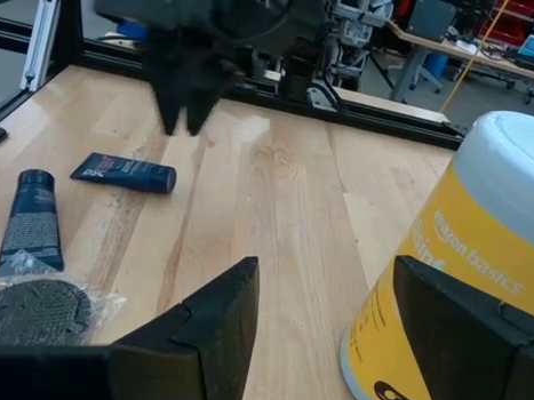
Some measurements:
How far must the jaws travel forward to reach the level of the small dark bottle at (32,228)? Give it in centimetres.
18.2 centimetres more.
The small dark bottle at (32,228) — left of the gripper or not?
Yes
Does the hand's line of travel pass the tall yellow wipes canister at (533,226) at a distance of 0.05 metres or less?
No
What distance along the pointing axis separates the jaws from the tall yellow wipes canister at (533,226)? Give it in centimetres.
It's 5.1 centimetres.
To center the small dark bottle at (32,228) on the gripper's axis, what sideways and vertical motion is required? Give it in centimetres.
Move the gripper 22.4 centimetres left and 6.7 centimetres down.
